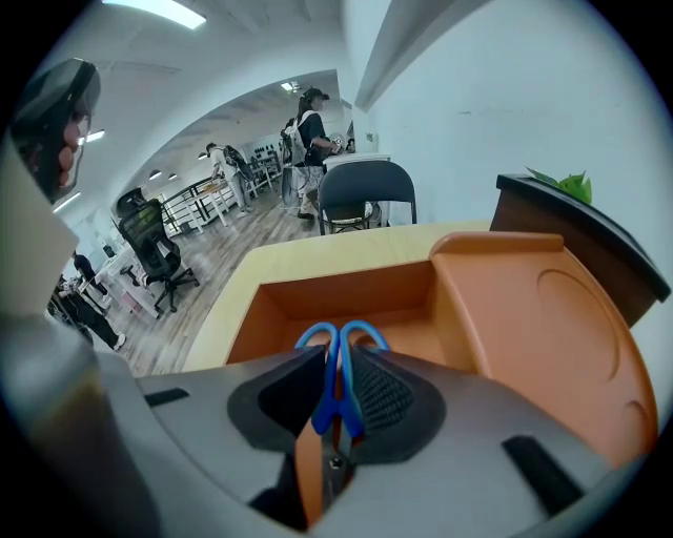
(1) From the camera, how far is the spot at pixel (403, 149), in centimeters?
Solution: Approximately 93.6 centimeters
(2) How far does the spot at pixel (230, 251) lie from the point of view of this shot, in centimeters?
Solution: Approximately 190.4 centimeters
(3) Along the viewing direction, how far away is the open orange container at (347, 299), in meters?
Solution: Approximately 0.126 meters
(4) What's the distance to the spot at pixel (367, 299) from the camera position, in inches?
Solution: Approximately 4.9 inches
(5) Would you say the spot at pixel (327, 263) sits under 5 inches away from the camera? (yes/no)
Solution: No
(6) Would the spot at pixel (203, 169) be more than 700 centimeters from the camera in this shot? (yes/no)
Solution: No
